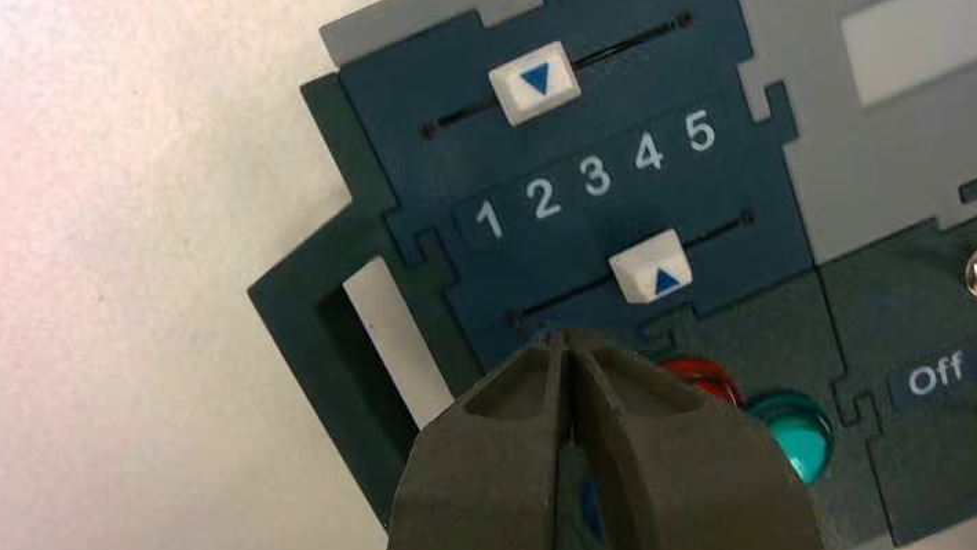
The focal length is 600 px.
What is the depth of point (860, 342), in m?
0.178
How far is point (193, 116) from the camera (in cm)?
22.8
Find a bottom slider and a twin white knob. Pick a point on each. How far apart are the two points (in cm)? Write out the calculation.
Bottom slider: pixel (649, 273), depth ≈ 15.2 cm
Twin white knob: pixel (533, 83), depth ≈ 13.6 cm
Gap in the image plane ≈ 5.3 cm
Depth gap = 15.2 − 13.6 = 1.6 cm
Straight-line distance = √(gap in the image plane² + depth gap²) = √(5.3² + 1.6²) = 5.5 cm
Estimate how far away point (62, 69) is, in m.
0.220
